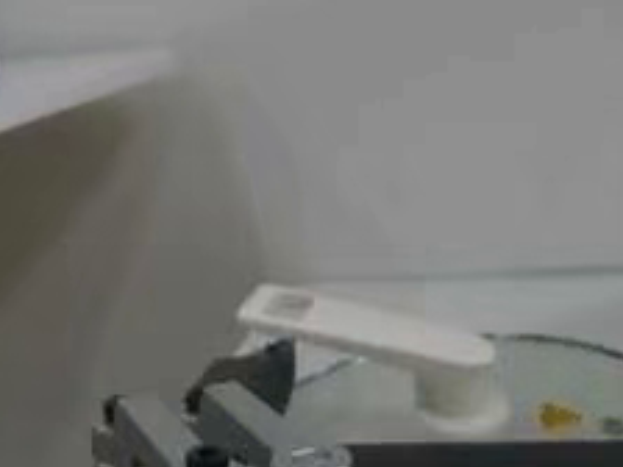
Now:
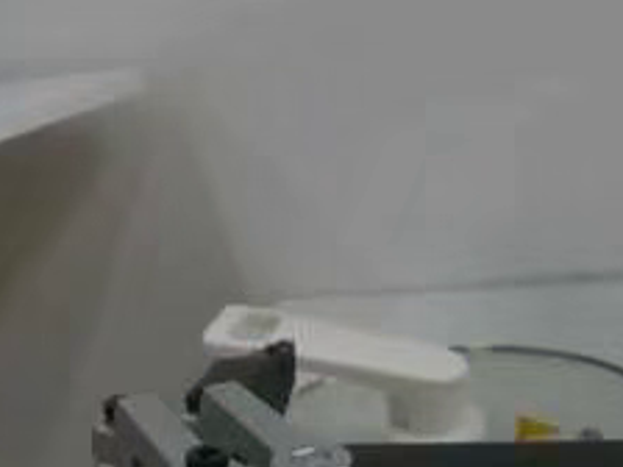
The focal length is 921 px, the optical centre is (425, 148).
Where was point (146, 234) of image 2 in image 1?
[170, 213]
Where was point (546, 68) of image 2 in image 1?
[572, 62]
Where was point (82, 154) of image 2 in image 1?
[112, 131]
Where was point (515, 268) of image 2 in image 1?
[534, 258]
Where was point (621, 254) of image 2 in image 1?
out of view
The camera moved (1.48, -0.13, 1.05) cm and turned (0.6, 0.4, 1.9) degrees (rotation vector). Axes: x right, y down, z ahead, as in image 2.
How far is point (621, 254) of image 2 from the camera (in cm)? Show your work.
Match in image 1: out of view, so can't triangulate
Depth ≈ 72.2 cm
